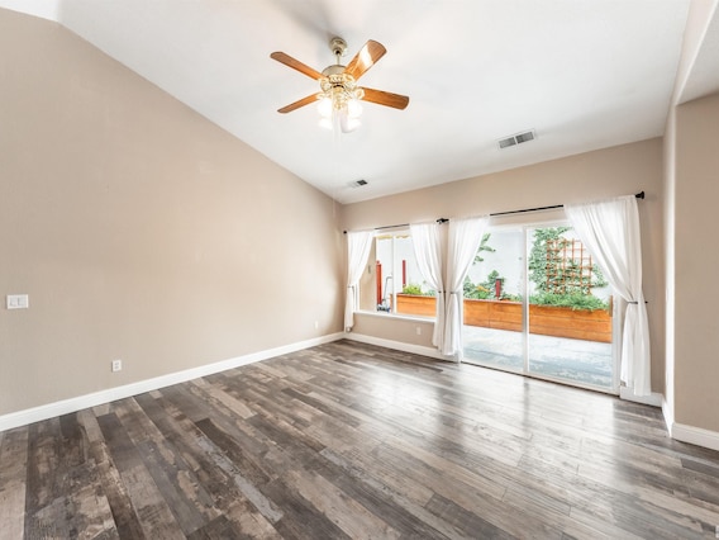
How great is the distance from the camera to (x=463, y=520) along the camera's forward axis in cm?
170

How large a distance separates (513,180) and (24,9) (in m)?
5.58

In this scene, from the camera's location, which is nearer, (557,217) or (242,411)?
(242,411)

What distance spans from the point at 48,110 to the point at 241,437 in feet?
12.3

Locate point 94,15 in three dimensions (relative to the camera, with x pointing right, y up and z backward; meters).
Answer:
(-2.56, 2.45, -2.84)

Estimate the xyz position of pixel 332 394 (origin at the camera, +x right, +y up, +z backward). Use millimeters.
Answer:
(-314, -1473, -3426)

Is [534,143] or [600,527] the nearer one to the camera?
[600,527]

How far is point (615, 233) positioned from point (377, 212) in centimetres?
348

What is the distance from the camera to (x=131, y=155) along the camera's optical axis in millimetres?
3462

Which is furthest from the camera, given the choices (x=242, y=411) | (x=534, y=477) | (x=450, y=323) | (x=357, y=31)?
(x=450, y=323)

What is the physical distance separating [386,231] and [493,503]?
4.26 metres

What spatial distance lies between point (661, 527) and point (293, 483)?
7.28 ft

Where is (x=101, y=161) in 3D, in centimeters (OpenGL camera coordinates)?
(-286, 120, -327)

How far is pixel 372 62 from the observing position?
2.08 metres

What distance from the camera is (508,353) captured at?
4.44m

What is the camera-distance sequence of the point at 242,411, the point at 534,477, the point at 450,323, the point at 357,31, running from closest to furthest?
the point at 534,477 → the point at 357,31 → the point at 242,411 → the point at 450,323

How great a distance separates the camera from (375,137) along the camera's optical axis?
3841 millimetres

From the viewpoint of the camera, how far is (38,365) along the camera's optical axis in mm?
2916

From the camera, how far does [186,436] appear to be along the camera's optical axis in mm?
2613

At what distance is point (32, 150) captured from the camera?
289 centimetres

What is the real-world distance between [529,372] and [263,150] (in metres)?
5.10

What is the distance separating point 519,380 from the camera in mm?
3783

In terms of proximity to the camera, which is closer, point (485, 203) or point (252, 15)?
point (252, 15)
